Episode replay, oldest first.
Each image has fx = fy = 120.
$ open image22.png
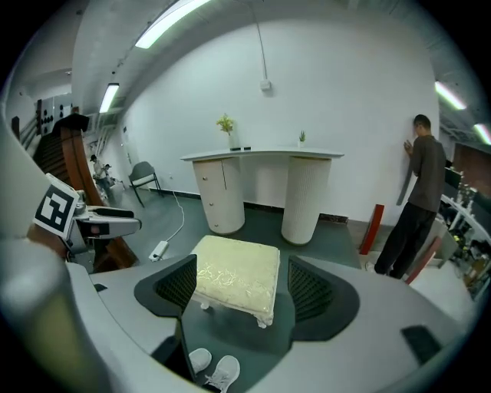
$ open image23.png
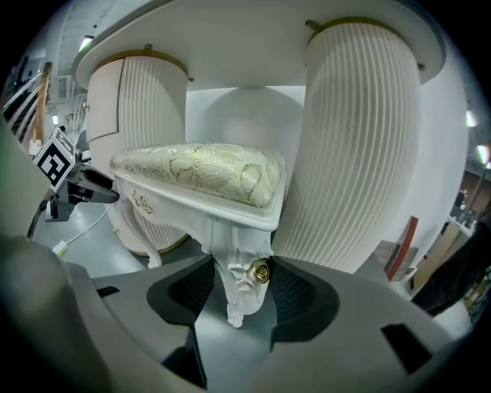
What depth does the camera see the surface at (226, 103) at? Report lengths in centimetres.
Around 52.6 cm.
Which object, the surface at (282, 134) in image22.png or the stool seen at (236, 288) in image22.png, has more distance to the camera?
The more distant is the surface at (282, 134) in image22.png.
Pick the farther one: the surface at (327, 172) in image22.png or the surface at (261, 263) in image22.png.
It would be the surface at (327, 172) in image22.png.
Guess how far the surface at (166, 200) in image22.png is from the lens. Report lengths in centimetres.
About 215.6 cm from the camera.
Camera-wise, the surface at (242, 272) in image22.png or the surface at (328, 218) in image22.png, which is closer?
The surface at (242, 272) in image22.png is nearer.
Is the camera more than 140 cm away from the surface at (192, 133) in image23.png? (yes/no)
No
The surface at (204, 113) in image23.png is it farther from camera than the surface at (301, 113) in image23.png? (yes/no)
Yes
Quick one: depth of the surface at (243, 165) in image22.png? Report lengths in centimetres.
130.9 cm from the camera.
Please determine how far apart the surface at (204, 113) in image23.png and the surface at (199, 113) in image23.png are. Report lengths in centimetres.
3.6 cm
